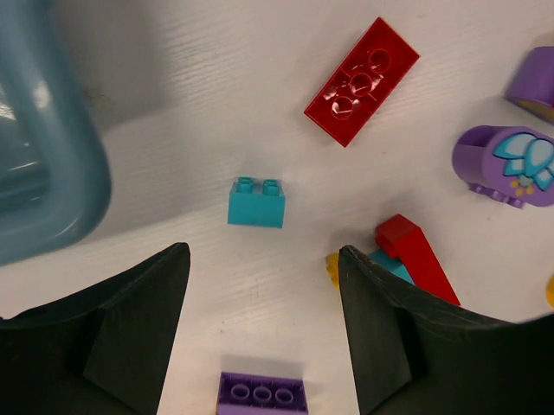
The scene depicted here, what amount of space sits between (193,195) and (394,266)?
133 millimetres

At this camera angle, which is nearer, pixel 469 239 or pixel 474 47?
pixel 474 47

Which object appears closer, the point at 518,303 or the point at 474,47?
the point at 474,47

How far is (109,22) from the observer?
0.189 m

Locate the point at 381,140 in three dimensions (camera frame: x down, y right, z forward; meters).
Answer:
(-0.046, 0.068, 0.215)

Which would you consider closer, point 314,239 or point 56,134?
point 56,134

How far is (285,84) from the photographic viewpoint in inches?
7.98

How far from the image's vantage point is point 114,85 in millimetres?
197

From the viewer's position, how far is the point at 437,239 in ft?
0.770

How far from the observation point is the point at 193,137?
0.208 m

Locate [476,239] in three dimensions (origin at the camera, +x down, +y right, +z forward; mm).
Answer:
(19, 143, 236)

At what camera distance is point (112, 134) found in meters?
0.204

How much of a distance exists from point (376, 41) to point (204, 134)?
0.111 metres

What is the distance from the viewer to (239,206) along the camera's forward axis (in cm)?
19.0

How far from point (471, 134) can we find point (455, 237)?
7.1cm

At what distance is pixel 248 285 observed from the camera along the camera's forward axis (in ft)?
0.773

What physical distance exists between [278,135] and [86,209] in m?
0.121

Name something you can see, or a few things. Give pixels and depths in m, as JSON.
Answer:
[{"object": "small teal brick", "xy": [257, 203], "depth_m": 0.189}, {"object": "red brick", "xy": [363, 82], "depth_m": 0.185}, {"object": "purple brick", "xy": [260, 395], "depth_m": 0.242}]
